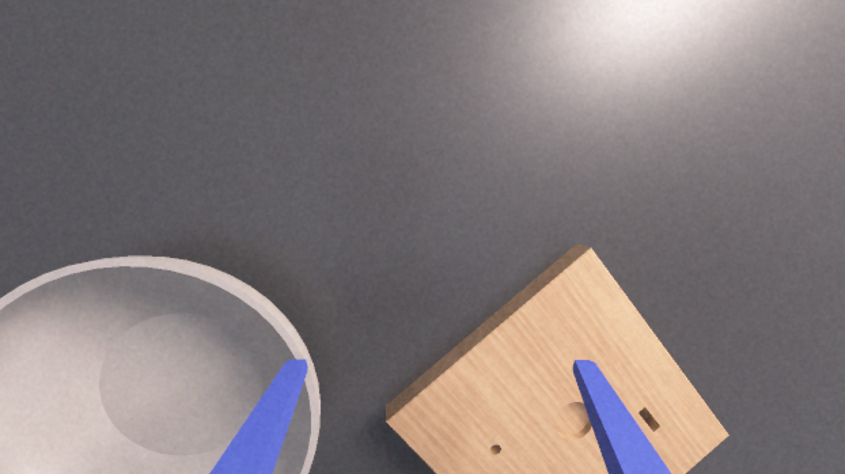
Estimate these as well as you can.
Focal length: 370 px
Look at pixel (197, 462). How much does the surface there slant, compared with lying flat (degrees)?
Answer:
23°
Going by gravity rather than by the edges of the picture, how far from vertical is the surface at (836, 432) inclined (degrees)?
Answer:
90°
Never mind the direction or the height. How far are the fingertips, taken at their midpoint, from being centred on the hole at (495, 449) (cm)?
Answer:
6 cm
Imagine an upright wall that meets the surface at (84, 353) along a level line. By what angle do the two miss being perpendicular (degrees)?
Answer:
24°
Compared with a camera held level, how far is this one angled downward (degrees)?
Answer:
81°
